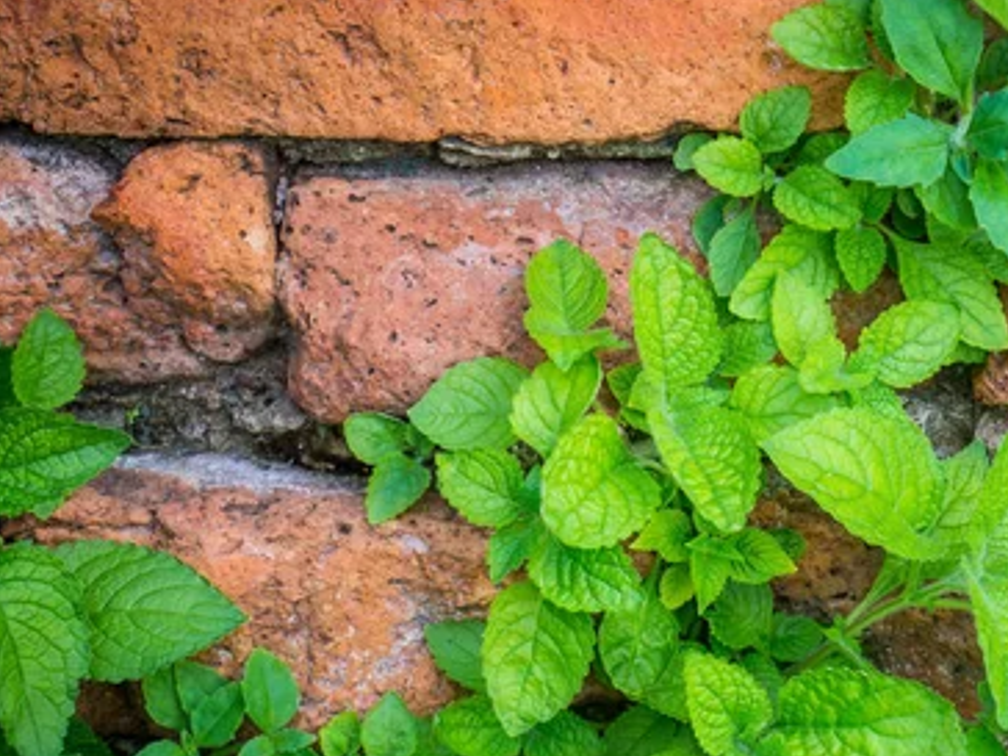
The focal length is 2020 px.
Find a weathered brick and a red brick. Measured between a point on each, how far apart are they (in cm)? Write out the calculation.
Weathered brick: at (300, 571), depth ≈ 48.5 cm
Red brick: at (450, 264), depth ≈ 48.4 cm
Gap in the image plane ≈ 8.2 cm
Depth gap = 48.5 − 48.4 = 0.1 cm
Total distance = √(gap in the image plane² + depth gap²) = √(8.2² + 0.1²) = 8.2 cm
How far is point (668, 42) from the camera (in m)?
0.478
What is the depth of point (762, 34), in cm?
48.0
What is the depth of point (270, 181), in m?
0.487
